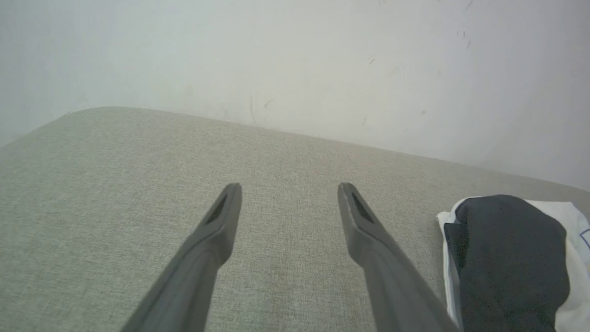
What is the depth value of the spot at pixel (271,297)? About 7.1 inches.
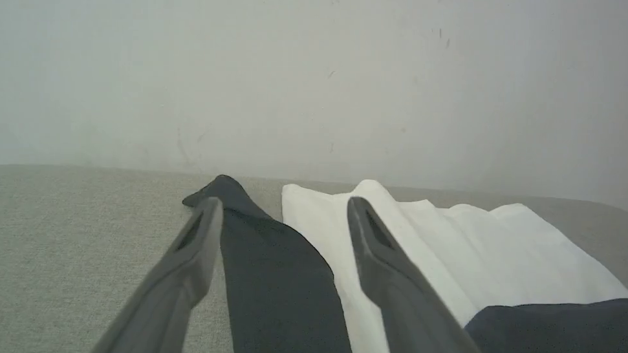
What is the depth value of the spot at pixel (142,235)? About 11.4 inches.
